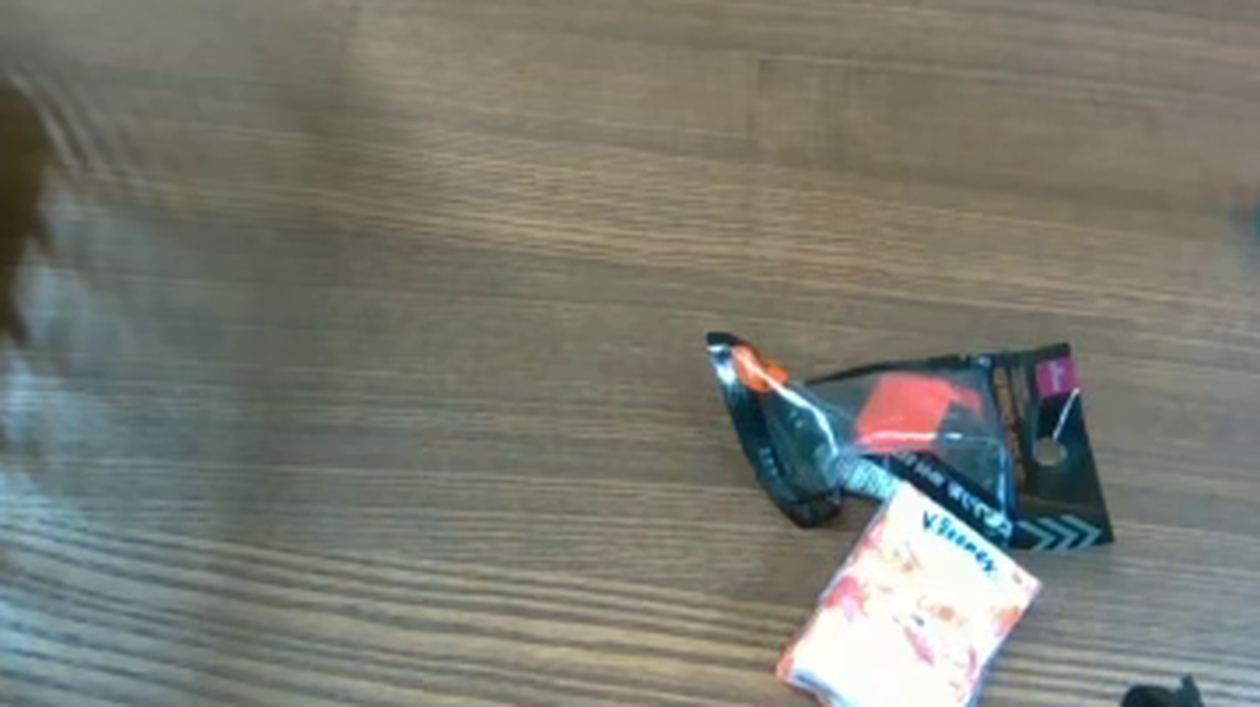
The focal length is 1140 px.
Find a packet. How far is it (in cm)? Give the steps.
Position in the image: (960, 428)
Edge pixels: (740, 437), (1090, 448)
Apparent size = √((1090 - 740)² + (448 - 437)²) = 350 px
True size ≈ 12.6 cm
Distance = focal length × true size / apparent size = 1140 × 12.6 / 350 = 41.0 cm
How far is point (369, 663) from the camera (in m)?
0.362
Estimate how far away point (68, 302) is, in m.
0.402
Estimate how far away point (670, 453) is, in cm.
39.7
